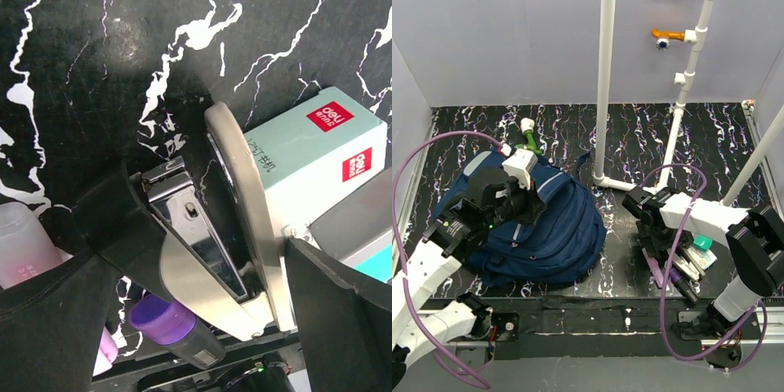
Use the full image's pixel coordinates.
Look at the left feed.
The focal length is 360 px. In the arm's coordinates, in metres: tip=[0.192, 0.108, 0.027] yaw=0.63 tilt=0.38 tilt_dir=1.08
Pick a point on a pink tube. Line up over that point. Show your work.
Pink tube: pixel (10, 245)
Where the gripper would land: (187, 241)
Offset right in the image ≈ -0.062 m
Offset up in the image ≈ 0.022 m
Image right, in the arm's axes = (cos(yaw), sin(yaw)) = (cos(0.63), sin(0.63)) = (0.808, 0.589)
Image up, in the arm's axes = (-sin(yaw), cos(yaw)) = (-0.589, 0.808)
Move = offset right · image right + offset up · image up = -0.062 · (0.808, 0.589) + 0.022 · (-0.589, 0.808) = (-0.063, -0.019) m
Target = tip + move = (0.192, 0.108) + (-0.063, -0.019) = (0.129, 0.089) m
Length of the move = √((-0.063)² + (-0.019)²) = 0.066 m
Lined up to begin with (within 0.02 m)? 0.066 ≥ 0.02, so no
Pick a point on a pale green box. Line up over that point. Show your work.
Pale green box: pixel (304, 151)
Where the gripper would land: (187, 241)
Offset right in the image ≈ 0.041 m
Offset up in the image ≈ 0.042 m
Image right, in the arm's axes = (cos(yaw), sin(yaw)) = (cos(0.63), sin(0.63)) = (0.808, 0.589)
Image up, in the arm's axes = (-sin(yaw), cos(yaw)) = (-0.589, 0.808)
Move = offset right · image right + offset up · image up = 0.041 · (0.808, 0.589) + 0.042 · (-0.589, 0.808) = (0.008, 0.058) m
Target = tip + move = (0.192, 0.108) + (0.008, 0.058) = (0.200, 0.166) m
Length of the move = √(0.008² + 0.058²) = 0.059 m
Lined up to begin with (within 0.02 m)? 0.059 ≥ 0.02, so no
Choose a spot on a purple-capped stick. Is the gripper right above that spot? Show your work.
Purple-capped stick: pixel (165, 318)
Where the gripper would land: (187, 241)
Offset right in the image ≈ -0.013 m
Offset up in the image ≈ -0.052 m
Image right, in the arm's axes = (cos(yaw), sin(yaw)) = (cos(0.63), sin(0.63)) = (0.808, 0.589)
Image up, in the arm's axes = (-sin(yaw), cos(yaw)) = (-0.589, 0.808)
Move = offset right · image right + offset up · image up = -0.013 · (0.808, 0.589) + (-0.052) · (-0.589, 0.808) = (0.020, -0.050) m
Target = tip + move = (0.192, 0.108) + (0.020, -0.050) = (0.212, 0.058) m
Length of the move = √(0.020² + (-0.050)²) = 0.054 m
Lined up (within 0.02 m)? 0.054 ≥ 0.02, so no
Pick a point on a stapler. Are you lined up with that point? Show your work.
Stapler: pixel (249, 196)
Where the gripper would land: (187, 241)
Offset right in the image ≈ 0.016 m
Offset up in the image ≈ 0.035 m
Image right, in the arm's axes = (cos(yaw), sin(yaw)) = (cos(0.63), sin(0.63)) = (0.808, 0.589)
Image up, in the arm's axes = (-sin(yaw), cos(yaw)) = (-0.589, 0.808)
Move = offset right · image right + offset up · image up = 0.016 · (0.808, 0.589) + 0.035 · (-0.589, 0.808) = (-0.008, 0.038) m
Target = tip + move = (0.192, 0.108) + (-0.008, 0.038) = (0.184, 0.146) m
Length of the move = √((-0.008)² + 0.038²) = 0.039 m
Lined up (within 0.02 m)? 0.039 ≥ 0.02, so no
